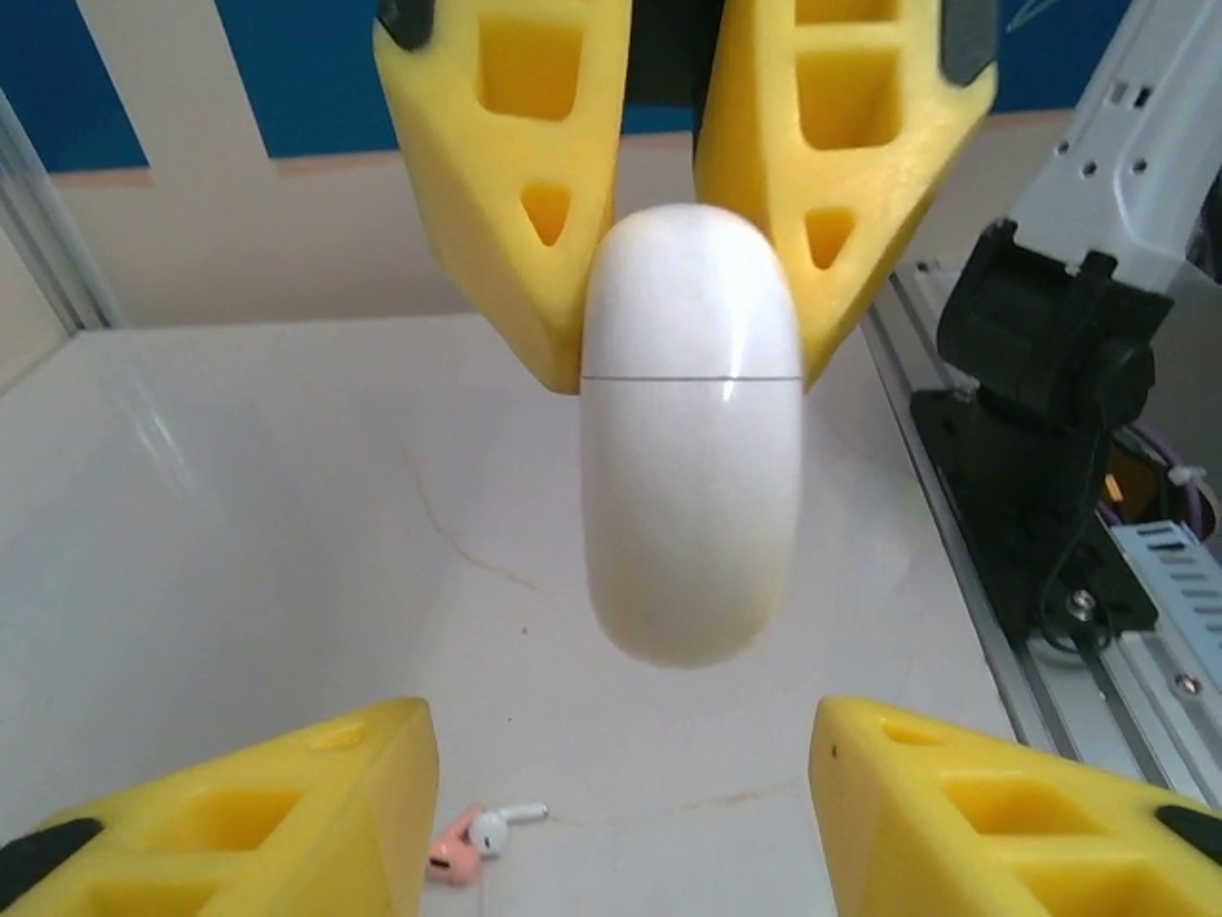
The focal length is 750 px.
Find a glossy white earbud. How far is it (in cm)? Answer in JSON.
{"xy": [489, 830], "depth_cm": 29.9}
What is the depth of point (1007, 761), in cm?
7.0
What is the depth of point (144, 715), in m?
0.361
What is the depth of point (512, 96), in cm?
8.3
